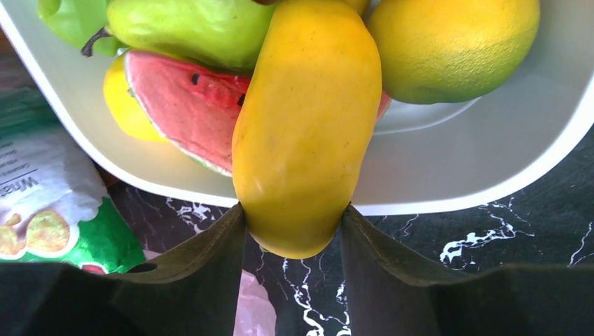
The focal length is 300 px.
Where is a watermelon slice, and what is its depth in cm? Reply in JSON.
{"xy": [185, 105], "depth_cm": 14.6}
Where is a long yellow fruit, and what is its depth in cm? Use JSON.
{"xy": [308, 119], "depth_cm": 11.5}
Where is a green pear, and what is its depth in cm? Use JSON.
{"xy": [188, 28], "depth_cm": 14.1}
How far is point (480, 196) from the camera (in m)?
0.146
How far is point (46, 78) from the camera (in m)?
0.172
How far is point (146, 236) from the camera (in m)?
0.370
